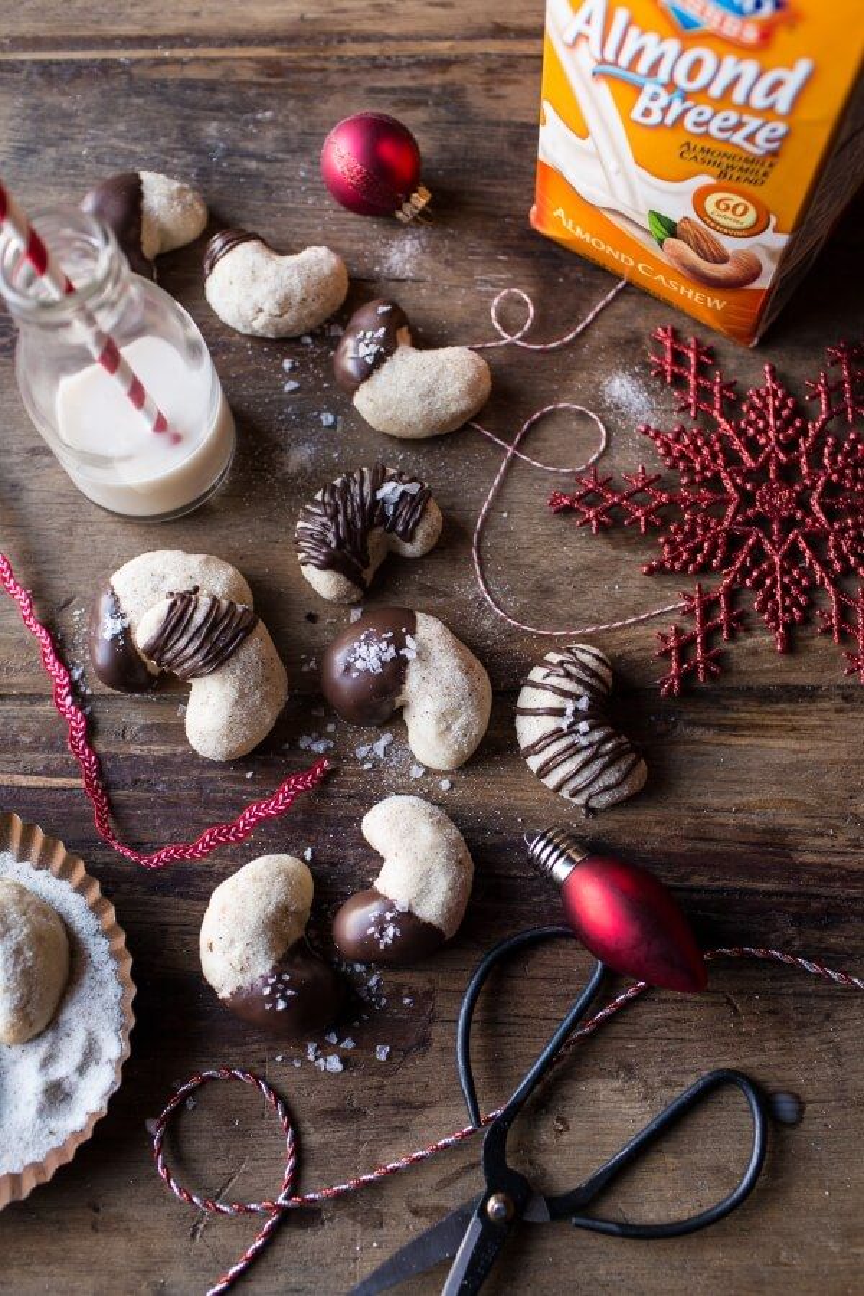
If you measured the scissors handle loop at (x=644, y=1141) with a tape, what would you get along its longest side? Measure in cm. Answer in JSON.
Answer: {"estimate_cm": 8.4}
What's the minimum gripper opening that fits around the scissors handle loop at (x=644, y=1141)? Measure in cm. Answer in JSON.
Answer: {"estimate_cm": 4.3}
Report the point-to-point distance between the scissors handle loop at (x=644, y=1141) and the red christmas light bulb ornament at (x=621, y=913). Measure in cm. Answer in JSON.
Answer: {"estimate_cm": 9.0}
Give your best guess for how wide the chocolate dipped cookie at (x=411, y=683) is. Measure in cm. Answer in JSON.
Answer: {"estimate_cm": 4.5}
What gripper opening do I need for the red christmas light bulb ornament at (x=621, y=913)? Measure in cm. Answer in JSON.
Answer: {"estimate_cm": 3.6}
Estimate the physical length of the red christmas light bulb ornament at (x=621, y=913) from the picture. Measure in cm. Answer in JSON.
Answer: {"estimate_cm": 8.3}
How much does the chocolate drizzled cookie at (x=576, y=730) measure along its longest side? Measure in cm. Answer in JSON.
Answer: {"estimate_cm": 6.5}
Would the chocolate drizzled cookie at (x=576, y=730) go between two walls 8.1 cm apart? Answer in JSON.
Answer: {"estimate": true}
